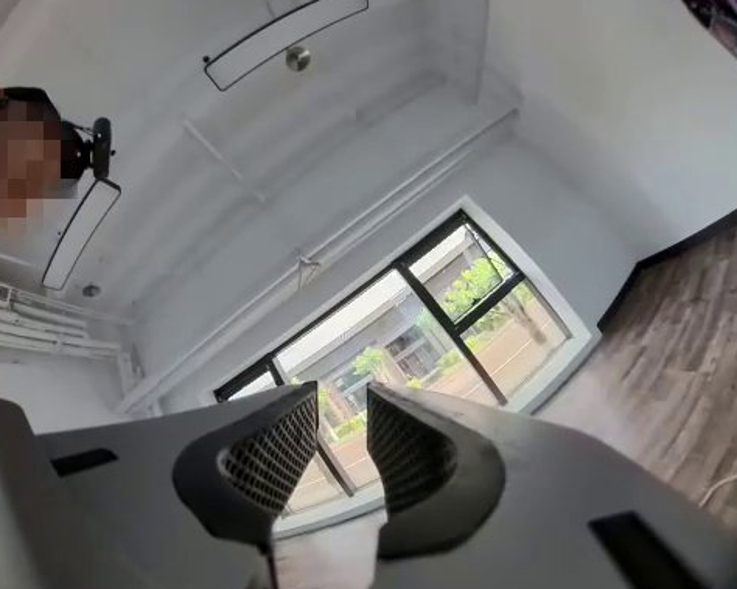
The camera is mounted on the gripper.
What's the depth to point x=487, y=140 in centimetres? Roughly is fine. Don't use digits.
One hundred eighty-nine centimetres.
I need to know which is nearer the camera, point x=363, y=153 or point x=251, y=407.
Point x=251, y=407.
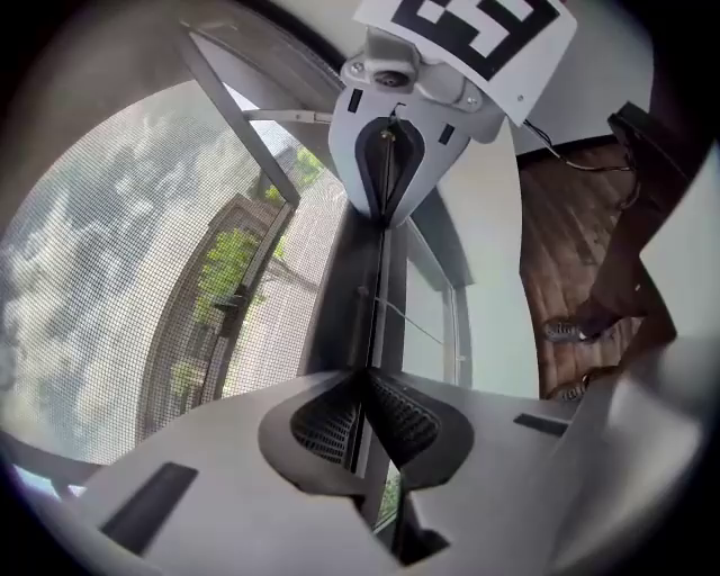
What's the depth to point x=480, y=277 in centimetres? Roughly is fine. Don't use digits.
Eighty centimetres.
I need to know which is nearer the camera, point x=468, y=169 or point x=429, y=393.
Point x=429, y=393.
